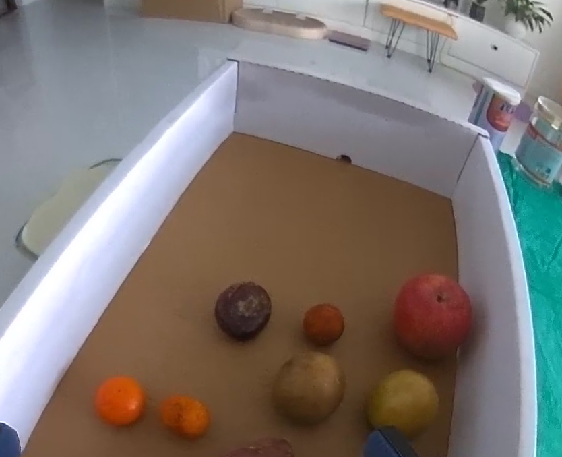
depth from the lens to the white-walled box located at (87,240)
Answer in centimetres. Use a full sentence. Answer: Seen from the camera, the white-walled box located at (87,240) lies at a depth of 24.8cm.
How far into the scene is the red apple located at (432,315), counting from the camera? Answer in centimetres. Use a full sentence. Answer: Along the camera's viewing axis, the red apple located at (432,315) is 29.5cm out.
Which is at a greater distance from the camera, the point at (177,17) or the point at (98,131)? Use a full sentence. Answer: Looking at the point at (177,17) and the point at (98,131), the one further back is the point at (177,17).
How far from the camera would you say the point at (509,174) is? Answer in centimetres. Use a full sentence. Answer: From where the picture was taken, the point at (509,174) is about 59.1cm away.
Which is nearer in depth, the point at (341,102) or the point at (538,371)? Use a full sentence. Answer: Weighing the point at (341,102) against the point at (538,371) for camera distance, the nearer is the point at (538,371).
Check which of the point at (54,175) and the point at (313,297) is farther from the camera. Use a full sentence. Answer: Of the pair the point at (54,175) and the point at (313,297), the one farther out is the point at (54,175).
